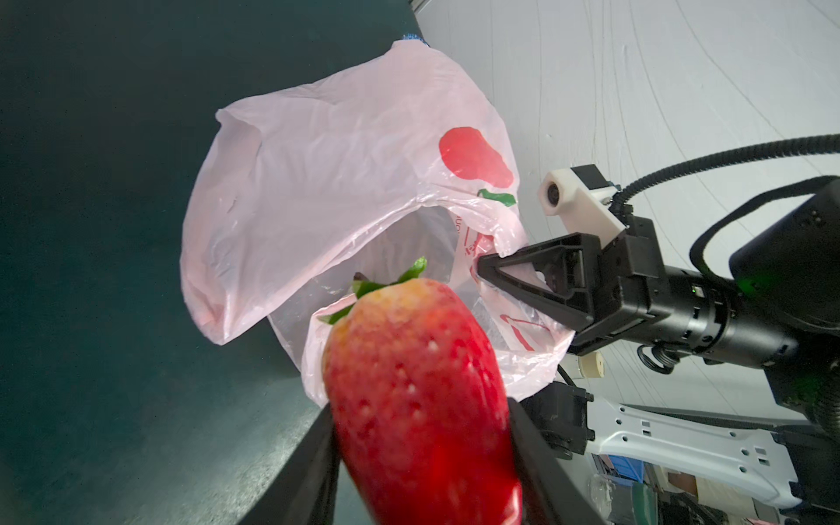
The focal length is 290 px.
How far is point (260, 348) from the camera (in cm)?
27.9
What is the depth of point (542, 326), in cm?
20.9
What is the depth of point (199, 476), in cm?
22.9
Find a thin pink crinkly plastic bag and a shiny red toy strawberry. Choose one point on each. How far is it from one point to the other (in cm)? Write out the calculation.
Thin pink crinkly plastic bag: pixel (318, 182), depth ≈ 17.8 cm
Shiny red toy strawberry: pixel (418, 386), depth ≈ 7.6 cm
Offset across the image ≈ 9.5 cm
Depth offset = 17.8 − 7.6 = 10.2 cm
Straight-line distance = √(offset across the image² + depth offset²) = √(9.5² + 10.2²) = 13.9 cm
